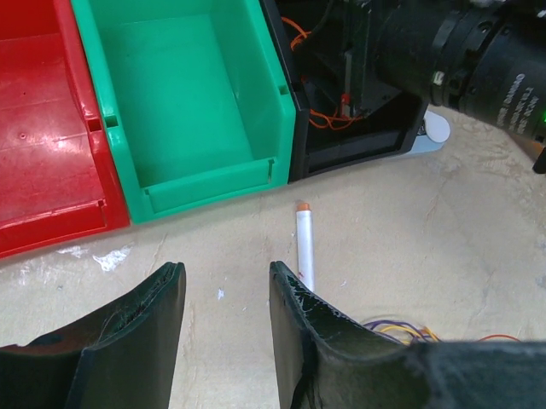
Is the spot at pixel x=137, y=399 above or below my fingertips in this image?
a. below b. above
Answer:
a
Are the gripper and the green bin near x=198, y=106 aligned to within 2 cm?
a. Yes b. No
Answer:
b
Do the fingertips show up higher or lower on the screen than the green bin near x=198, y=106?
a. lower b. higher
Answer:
a
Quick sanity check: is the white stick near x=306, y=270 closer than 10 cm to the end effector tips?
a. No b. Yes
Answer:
a
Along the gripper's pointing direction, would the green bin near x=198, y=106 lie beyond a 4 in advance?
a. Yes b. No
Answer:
a
